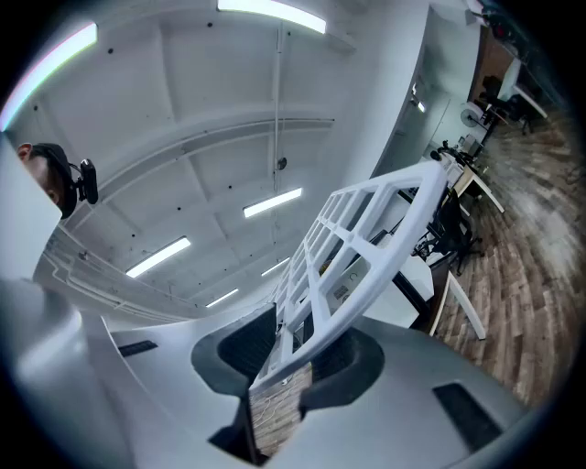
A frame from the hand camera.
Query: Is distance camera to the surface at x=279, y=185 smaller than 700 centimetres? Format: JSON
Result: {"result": true}
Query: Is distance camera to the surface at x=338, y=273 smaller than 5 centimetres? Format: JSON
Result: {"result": false}
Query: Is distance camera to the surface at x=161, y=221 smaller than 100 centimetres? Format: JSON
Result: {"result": false}
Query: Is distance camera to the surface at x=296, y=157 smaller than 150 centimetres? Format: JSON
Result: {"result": false}
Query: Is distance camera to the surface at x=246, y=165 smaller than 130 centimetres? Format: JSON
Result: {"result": false}
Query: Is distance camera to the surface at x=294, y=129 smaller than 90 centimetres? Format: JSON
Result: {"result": false}
